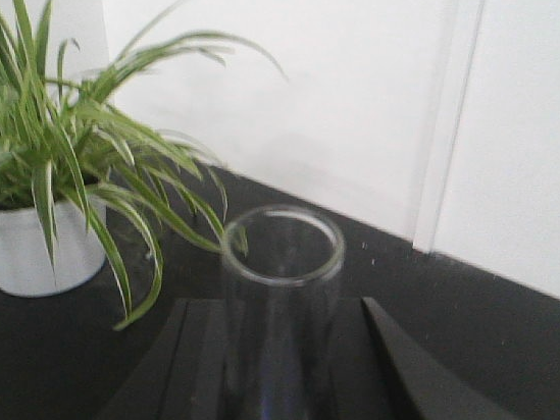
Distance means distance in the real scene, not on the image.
How far is pixel [120, 166] from pixel [429, 167]? Roughly is fine. approx. 41 cm
How far is pixel [312, 61] from pixel [268, 295]? Roughly is fine. approx. 71 cm
How far is pixel [471, 323] from pixel [63, 304]? Roughly is fine. approx. 49 cm
